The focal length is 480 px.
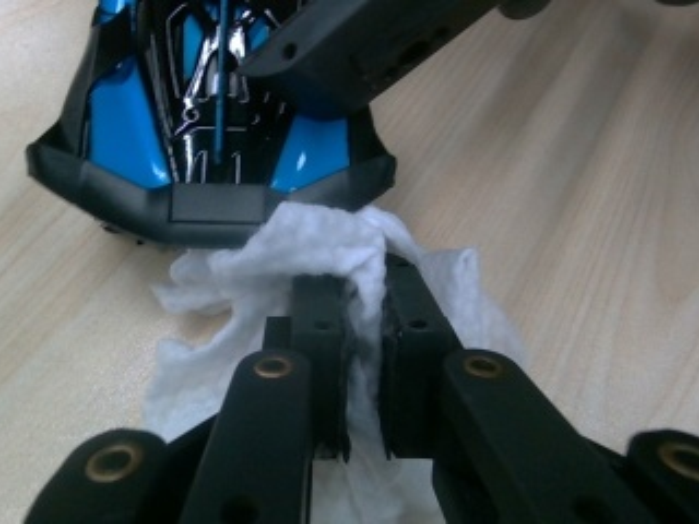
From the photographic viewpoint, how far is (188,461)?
0.06 m

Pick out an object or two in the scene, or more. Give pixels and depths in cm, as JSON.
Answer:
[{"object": "white wet wipe", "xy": [324, 247], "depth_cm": 8.2}]

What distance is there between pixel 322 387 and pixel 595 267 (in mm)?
98

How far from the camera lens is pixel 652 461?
0.05 meters

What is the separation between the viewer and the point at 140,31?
0.334 feet

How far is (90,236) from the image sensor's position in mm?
111

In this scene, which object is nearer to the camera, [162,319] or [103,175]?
[103,175]

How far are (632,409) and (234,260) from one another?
0.344ft

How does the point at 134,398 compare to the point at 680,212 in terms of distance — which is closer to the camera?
the point at 134,398

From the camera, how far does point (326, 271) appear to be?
8.3 cm

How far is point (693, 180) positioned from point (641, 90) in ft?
0.11

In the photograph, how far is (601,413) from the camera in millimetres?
121

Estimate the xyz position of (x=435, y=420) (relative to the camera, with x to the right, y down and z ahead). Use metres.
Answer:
(0.013, 0.023, 0.071)

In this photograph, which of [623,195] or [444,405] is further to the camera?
[623,195]

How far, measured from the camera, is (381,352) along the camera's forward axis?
81 mm

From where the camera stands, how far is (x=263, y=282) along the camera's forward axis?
0.09 metres

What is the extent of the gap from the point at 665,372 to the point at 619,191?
0.05 metres

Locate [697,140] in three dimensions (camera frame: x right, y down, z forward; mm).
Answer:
(109, -38, 159)
